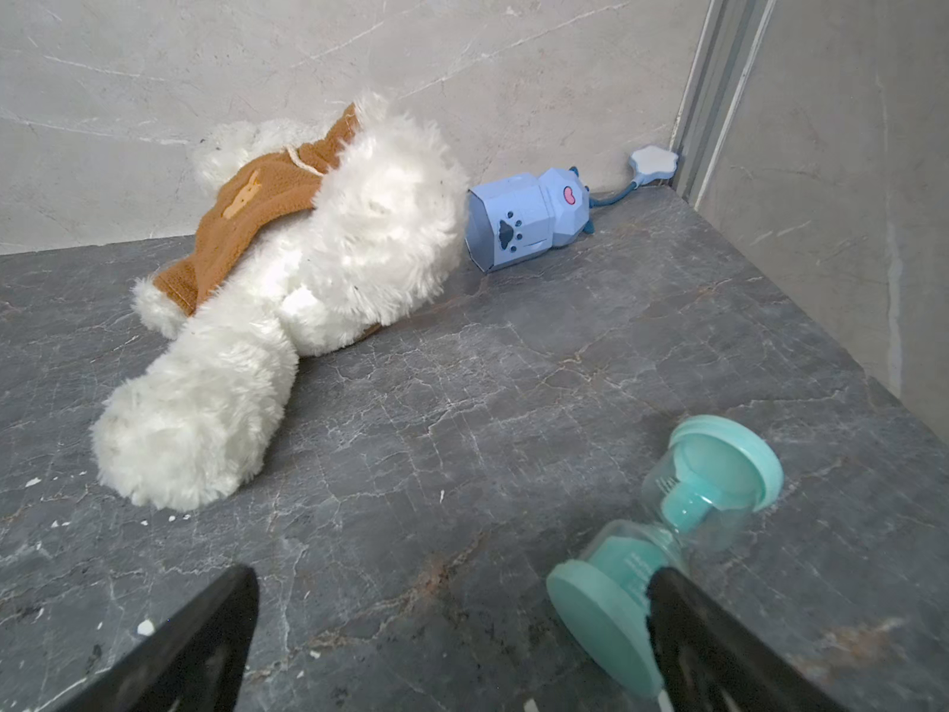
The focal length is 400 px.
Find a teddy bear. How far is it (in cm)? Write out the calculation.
Location: (350, 253)
Edge pixels: (92, 441), (418, 122)
Size in the image = sqrt((418 - 92)^2 + (441 - 122)^2) = 456 px
Real size: about 18.0 cm
Depth = focal length * real size / size in the image = 400 * 18.0 / 456 = 15.8 cm
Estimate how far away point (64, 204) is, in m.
0.41
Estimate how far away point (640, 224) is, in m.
0.36
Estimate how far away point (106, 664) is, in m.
0.16
